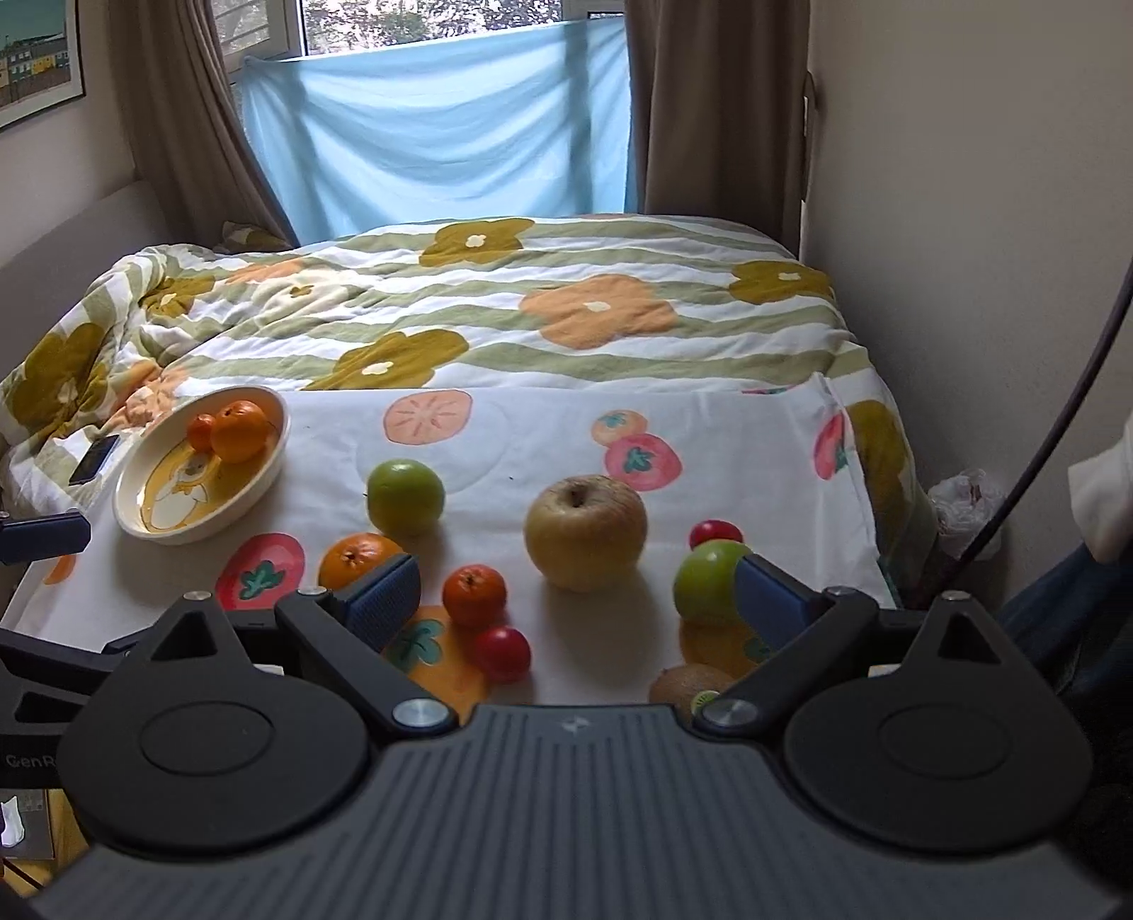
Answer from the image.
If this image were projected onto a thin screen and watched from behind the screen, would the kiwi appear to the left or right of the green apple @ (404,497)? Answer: left
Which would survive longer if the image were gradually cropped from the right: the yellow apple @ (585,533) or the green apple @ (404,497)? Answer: the green apple
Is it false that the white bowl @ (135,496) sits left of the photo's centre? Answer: no
